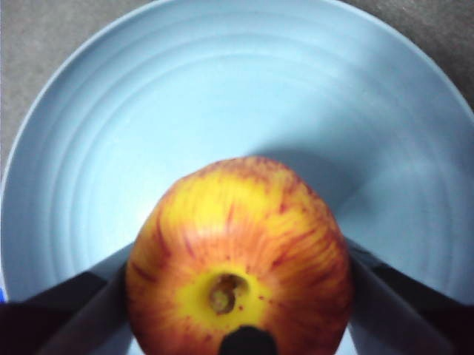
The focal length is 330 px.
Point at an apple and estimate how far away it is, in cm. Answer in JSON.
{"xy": [237, 259], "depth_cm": 8.1}
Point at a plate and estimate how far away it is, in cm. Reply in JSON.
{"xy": [221, 89], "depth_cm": 14.9}
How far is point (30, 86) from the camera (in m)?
0.165
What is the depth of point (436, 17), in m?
0.140
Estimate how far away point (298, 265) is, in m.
0.081
